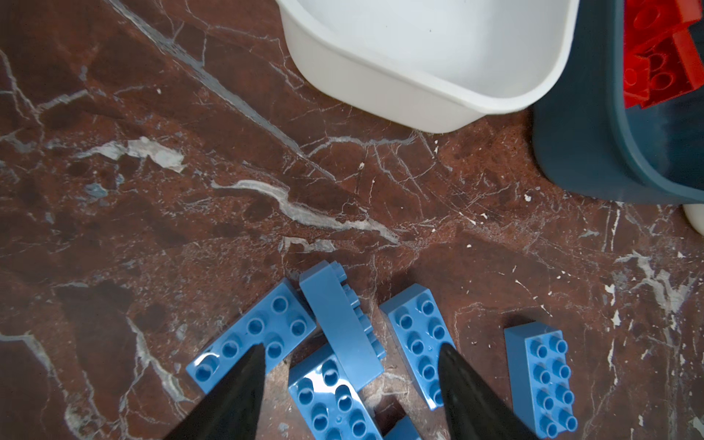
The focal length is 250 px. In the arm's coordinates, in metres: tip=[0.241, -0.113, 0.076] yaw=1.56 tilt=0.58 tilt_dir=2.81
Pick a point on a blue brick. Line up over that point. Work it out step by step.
Blue brick: at (536, 345)
Where the gripper would land: (333, 326)
Offset right in the image ≈ 0.140 m
Offset up in the image ≈ -0.022 m
Image right, in the arm's axes = (cos(yaw), sin(yaw)) = (cos(1.56), sin(1.56)) = (0.011, 1.000)
Image up, in the arm's axes = (-sin(yaw), cos(yaw)) = (-1.000, 0.011)
Move = offset right × image right + offset up × image up = 0.140 × (0.011, 1.000) + (-0.022) × (-1.000, 0.011) = (0.024, 0.140) m
New position = tip + move = (0.241, -0.113) + (0.024, 0.140) = (0.265, 0.027) m
Distance to move = √(0.024² + 0.140²) = 0.142 m
Lined up before the move (within 0.02 m)? 0.142 ≥ 0.02, so no
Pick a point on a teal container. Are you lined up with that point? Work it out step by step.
Teal container: at (609, 151)
Where the gripper would land: (333, 326)
Offset right in the image ≈ 0.154 m
Offset up in the image ≈ 0.091 m
Image right, in the arm's axes = (cos(yaw), sin(yaw)) = (cos(1.56), sin(1.56)) = (0.011, 1.000)
Image up, in the arm's axes = (-sin(yaw), cos(yaw)) = (-1.000, 0.011)
Move = offset right × image right + offset up × image up = 0.154 × (0.011, 1.000) + 0.091 × (-1.000, 0.011) = (-0.089, 0.155) m
New position = tip + move = (0.241, -0.113) + (-0.089, 0.155) = (0.152, 0.042) m
Distance to move = √((-0.089)² + 0.155²) = 0.179 m
Lined up (within 0.02 m)? 0.179 ≥ 0.02, so no
